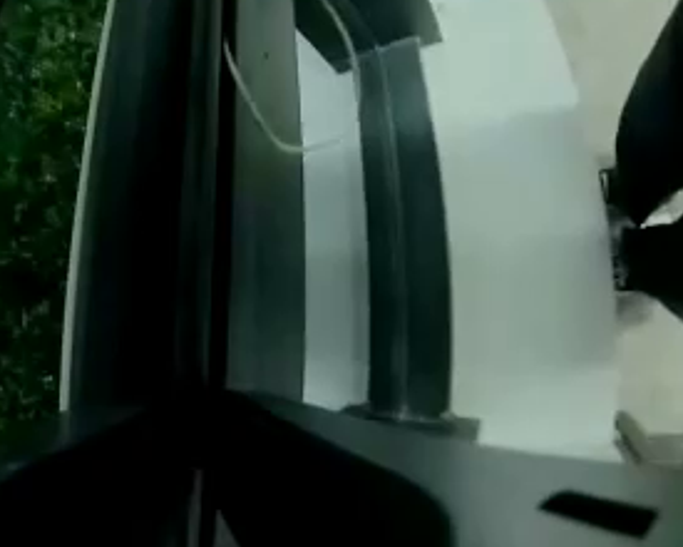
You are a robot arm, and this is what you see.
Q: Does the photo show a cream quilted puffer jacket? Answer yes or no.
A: No
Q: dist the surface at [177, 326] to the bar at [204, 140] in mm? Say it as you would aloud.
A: Sixty-three millimetres
